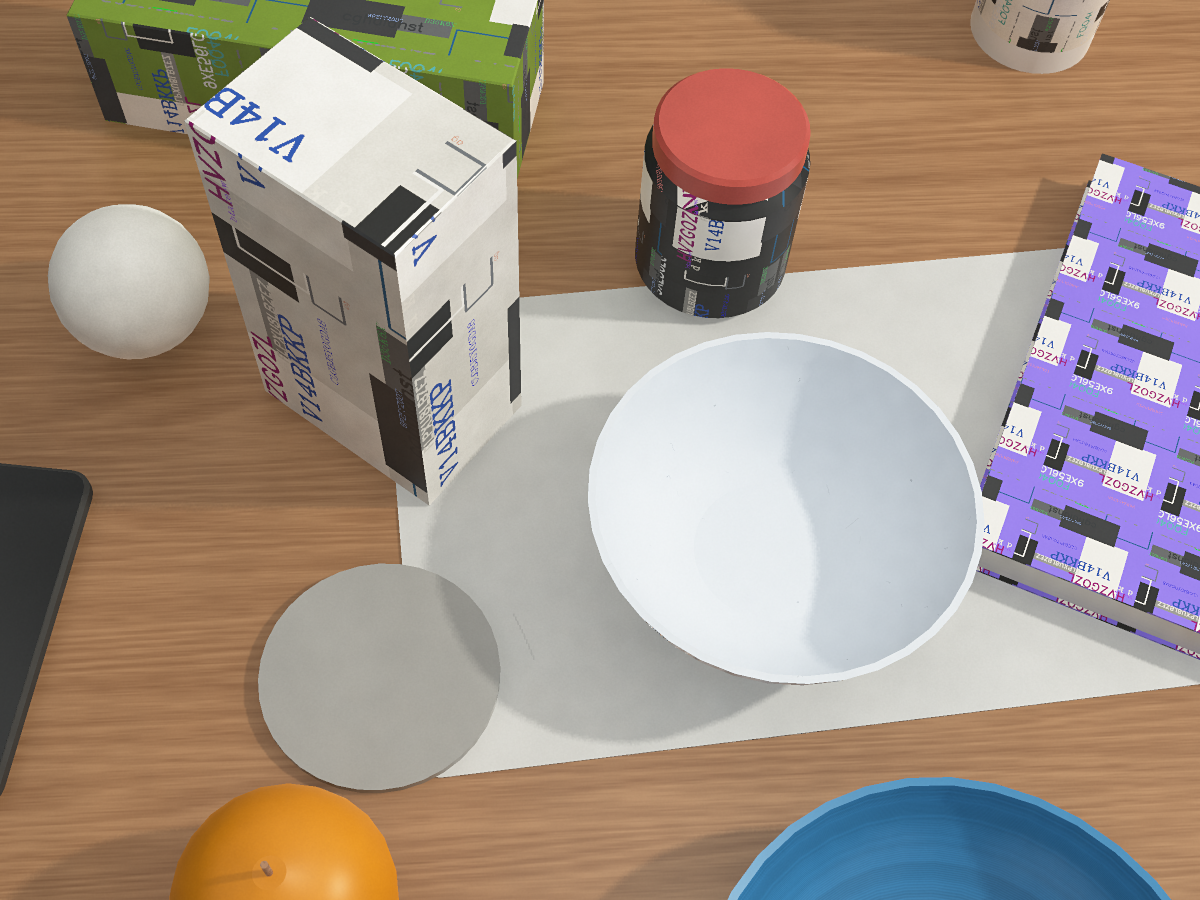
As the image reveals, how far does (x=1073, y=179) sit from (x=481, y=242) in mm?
351

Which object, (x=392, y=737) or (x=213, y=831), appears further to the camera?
(x=392, y=737)

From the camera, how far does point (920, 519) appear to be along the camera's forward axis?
60.2cm

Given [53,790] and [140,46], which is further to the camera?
[140,46]

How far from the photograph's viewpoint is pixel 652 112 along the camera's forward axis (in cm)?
74.0

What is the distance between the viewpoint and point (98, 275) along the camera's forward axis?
602 millimetres

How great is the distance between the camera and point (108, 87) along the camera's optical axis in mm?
701

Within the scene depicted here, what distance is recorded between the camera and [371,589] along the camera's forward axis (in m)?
0.598

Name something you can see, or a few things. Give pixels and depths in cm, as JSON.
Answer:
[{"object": "jar", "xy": [721, 192], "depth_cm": 59.9}, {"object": "box", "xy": [369, 252], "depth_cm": 48.2}]

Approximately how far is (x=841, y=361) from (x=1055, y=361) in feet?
0.350

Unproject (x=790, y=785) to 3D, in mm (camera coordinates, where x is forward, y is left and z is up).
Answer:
(569, -74, -130)

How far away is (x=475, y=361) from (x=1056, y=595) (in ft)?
0.851

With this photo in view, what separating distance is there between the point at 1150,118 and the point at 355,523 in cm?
45.4

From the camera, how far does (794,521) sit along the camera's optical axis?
62.1 cm

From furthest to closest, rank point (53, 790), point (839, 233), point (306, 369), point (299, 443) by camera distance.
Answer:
point (839, 233) > point (299, 443) > point (306, 369) > point (53, 790)

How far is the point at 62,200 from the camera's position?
69.9 cm

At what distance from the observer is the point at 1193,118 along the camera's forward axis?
0.752 m

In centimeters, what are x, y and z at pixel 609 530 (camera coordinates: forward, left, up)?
(57.8, -0.4, -3.2)
